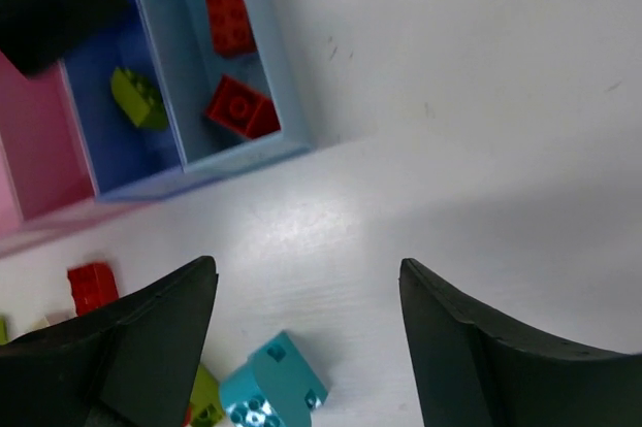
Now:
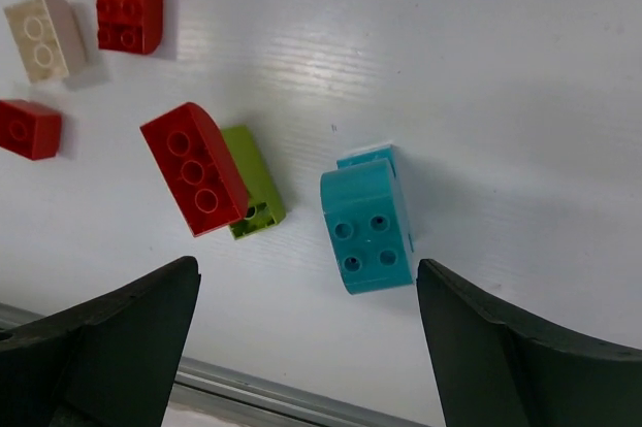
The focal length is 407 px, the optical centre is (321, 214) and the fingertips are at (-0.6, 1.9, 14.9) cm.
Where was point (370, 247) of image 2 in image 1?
[257, 424]
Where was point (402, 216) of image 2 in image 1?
[289, 385]
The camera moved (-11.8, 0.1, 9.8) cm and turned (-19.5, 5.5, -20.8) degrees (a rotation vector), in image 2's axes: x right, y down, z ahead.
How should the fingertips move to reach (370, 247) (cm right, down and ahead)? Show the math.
In image 1: (257, 424)
Lens distortion: small
Corrected for the turn = (257, 424) rotated by (19.5, -5.5, 20.8) degrees = (183, 236)
Disparity in x = 183 − 370 = -187 px
Pixels from centre = 183 − 321 = -138 px
Depth = (focal length × move right − pixels from centre × move ahead) / disparity = (407 × (-11.8) − (-138) × 9.8) / (-187) = (-4802.6 − (-1352.4)) / (-187) = -3450.2 / (-187) = 18.5 cm
Right of the camera = (x − centre x) × depth / focal length = (370 − 321) × 18.5 / 407 = 2.2 cm
Down from the camera = (y − centre y) × depth / focal length = (247 − 214) × 18.5 / 407 = 1.5 cm
From the fingertips = (right, down, depth) − fingertips = (2.2, 1.5, 18.5) − (-0.6, 1.9, 14.9) = (2.8, -0.4, 3.6) cm
Would closing now pinch that exact spot? no
